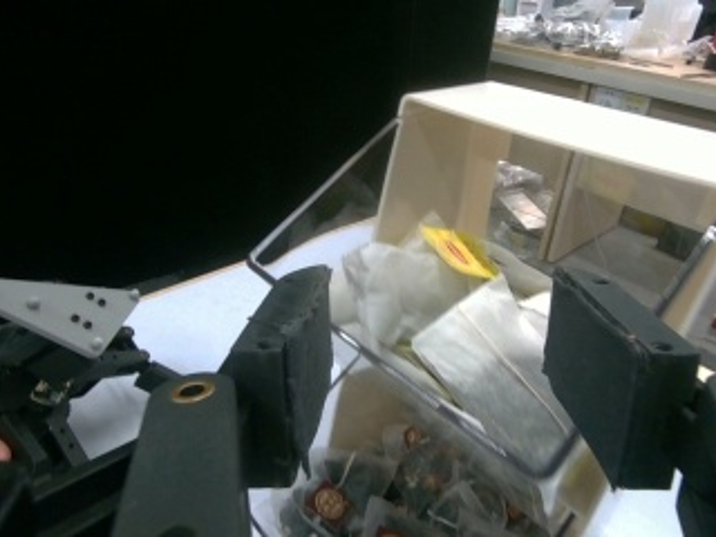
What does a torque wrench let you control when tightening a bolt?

How much torque is applied

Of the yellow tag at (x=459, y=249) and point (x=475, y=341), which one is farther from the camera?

Looks like the yellow tag at (x=459, y=249).

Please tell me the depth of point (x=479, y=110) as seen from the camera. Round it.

Estimated at 19 centimeters.

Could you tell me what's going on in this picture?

A dark robotic gripper is held open in front of a cream-coloured container with clear flaps, which holds pale packets above and clear sachets with dark contents below.

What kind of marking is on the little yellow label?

It has a red marking in the middle of its yellow background.

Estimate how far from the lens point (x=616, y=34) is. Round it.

Depth: 147 centimeters.

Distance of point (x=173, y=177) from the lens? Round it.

118 centimeters, roughly.

